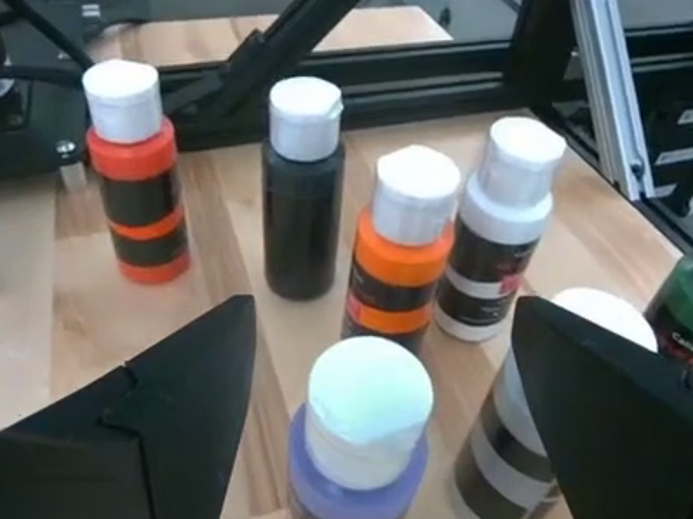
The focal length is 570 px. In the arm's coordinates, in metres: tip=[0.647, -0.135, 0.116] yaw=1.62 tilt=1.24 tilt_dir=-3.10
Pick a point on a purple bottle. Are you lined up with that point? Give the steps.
Purple bottle: at (359, 431)
Where the gripper would land, going straight down: (388, 378)
Gap right in the picture ≈ -0.007 m
Gap up in the picture ≈ -0.012 m
Picture right, in the arm's axes = (cos(yaw), sin(yaw)) = (cos(1.62), sin(1.62)) = (-0.049, 0.999)
Picture up, in the arm's axes = (-sin(yaw), cos(yaw)) = (-0.999, -0.049)
Move = gap right * picture right + gap up * picture up = -0.007 * (-0.049, 0.999) + (-0.012) * (-0.999, -0.049) = (0.012, -0.006) m
Target = tip + move = (0.647, -0.135) + (0.012, -0.006) = (0.659, -0.141) m
Length of the move = sqrt(0.012^2 + (-0.006)^2) = 0.013 m
Lined up (within 0.02 m)? 0.013 < 0.02, so yes
